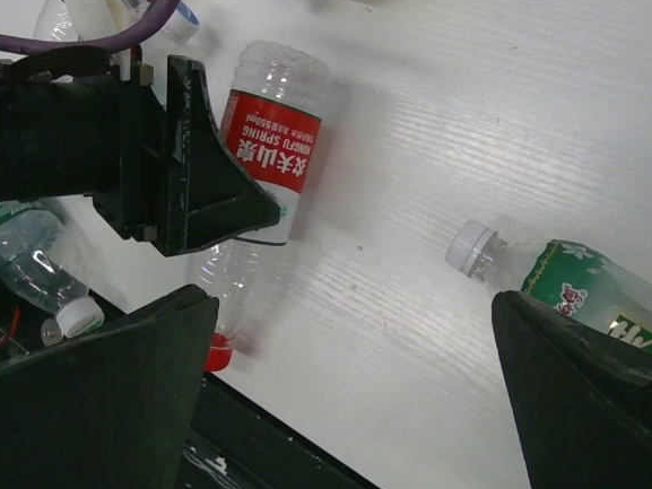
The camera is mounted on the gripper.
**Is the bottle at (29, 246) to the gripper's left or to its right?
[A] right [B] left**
B

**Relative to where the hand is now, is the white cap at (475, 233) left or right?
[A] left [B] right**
B

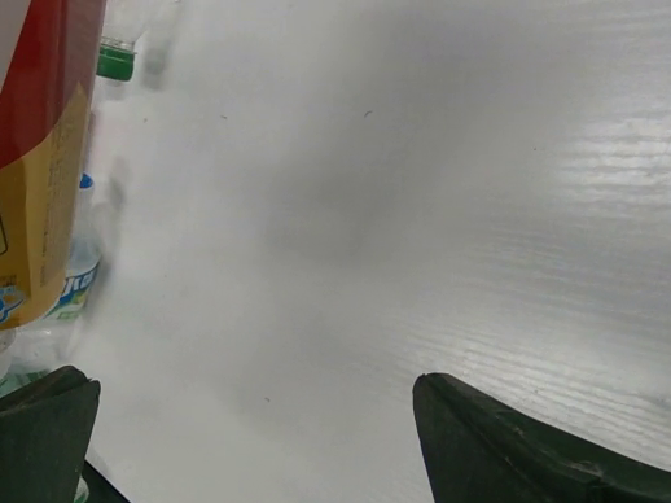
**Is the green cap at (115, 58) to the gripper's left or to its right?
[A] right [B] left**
B

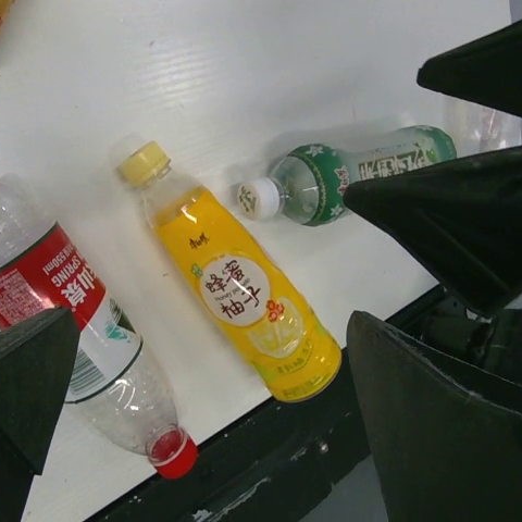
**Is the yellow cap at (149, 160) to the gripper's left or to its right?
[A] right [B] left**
B

